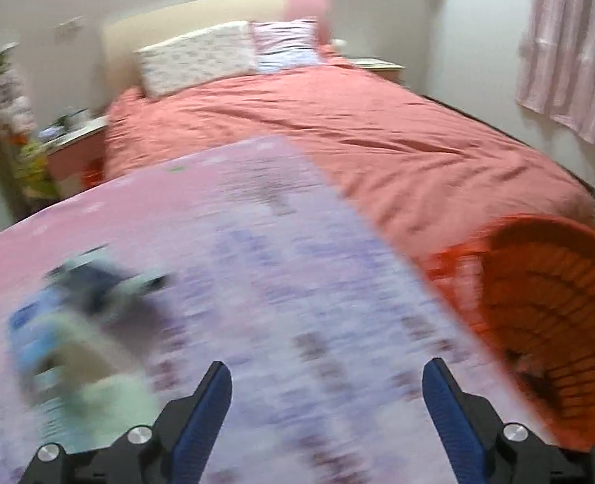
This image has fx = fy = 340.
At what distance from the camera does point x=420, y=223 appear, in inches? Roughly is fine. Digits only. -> 27
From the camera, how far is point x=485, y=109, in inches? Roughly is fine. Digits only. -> 91
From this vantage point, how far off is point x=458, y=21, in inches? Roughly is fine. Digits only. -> 84
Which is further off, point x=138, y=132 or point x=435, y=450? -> point x=138, y=132
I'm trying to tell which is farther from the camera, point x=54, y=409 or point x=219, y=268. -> point x=219, y=268
